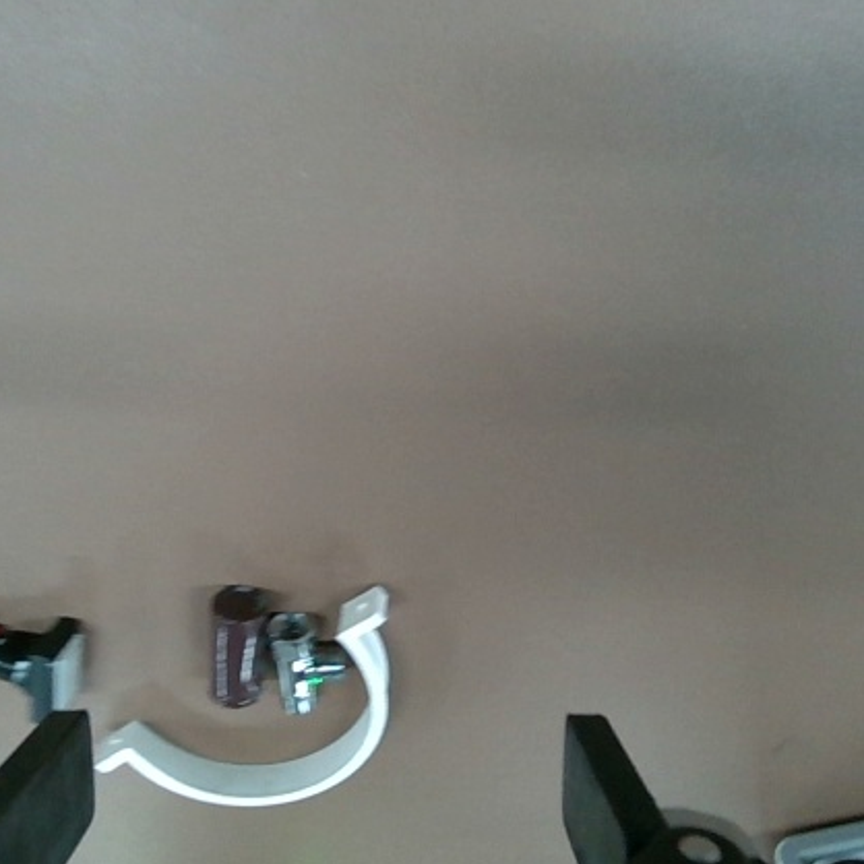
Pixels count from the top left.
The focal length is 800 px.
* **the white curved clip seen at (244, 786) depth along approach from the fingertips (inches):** 11.6
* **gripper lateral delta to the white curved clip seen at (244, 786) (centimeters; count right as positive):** -6.9
